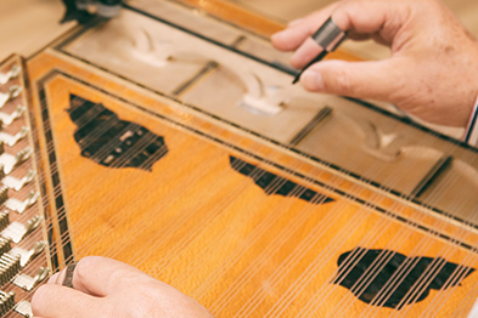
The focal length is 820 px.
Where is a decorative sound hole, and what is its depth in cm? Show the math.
Position in the image: (395, 276)
Opposite edges: (336, 274), (470, 274)
Apparent size = 470 - 336 = 134 px
Actual size ≈ 7.8 cm
Depth = focal length × actual size / apparent size = 820 × 7.8 / 134 = 47.7 cm
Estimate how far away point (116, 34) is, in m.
0.615
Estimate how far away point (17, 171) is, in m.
0.513
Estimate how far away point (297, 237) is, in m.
0.492
